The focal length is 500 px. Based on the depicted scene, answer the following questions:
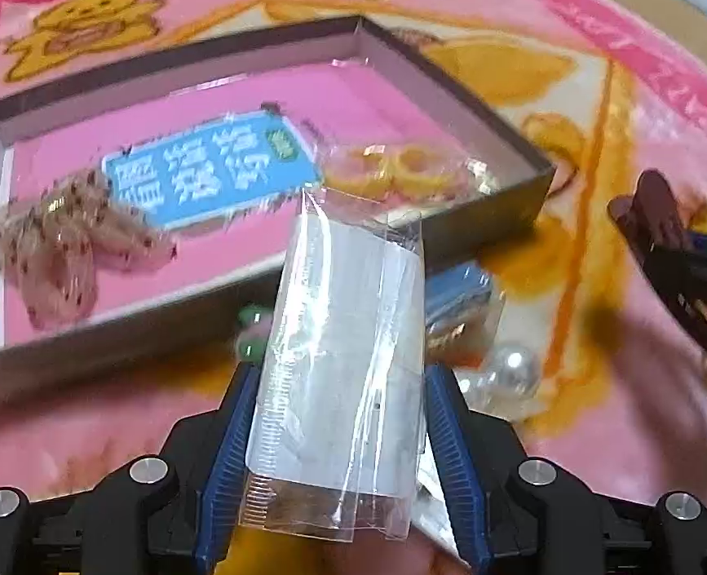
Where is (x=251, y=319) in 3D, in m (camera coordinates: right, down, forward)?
(-0.038, 0.012, 0.187)

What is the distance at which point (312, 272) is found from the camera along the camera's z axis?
12.7 cm

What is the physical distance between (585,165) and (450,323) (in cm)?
19.3

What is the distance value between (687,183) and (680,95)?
182mm

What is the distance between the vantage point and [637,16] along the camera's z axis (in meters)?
0.551

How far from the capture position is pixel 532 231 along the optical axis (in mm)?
271

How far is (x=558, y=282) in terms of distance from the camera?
0.245 metres

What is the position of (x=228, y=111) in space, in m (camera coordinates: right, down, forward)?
(-0.085, -0.120, 0.323)

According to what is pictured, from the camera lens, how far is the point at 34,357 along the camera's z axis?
165mm

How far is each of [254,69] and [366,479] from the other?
0.333m

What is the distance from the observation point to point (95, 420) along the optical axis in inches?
7.17

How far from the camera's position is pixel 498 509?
75 millimetres

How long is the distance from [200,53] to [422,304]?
0.959 ft

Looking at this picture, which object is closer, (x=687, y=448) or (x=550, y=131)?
(x=687, y=448)

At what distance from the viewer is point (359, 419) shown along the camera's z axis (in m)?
0.114

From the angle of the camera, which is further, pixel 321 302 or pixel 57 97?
pixel 57 97

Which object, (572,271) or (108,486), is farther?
(572,271)

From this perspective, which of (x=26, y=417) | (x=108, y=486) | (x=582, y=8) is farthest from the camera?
(x=582, y=8)

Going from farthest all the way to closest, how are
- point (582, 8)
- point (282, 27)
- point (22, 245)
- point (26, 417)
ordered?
point (582, 8), point (282, 27), point (22, 245), point (26, 417)

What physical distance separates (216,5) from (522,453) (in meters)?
0.516

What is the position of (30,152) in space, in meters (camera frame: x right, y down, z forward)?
(-0.225, -0.091, 0.289)

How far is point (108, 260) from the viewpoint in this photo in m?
0.226

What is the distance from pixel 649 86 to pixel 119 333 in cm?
50.9
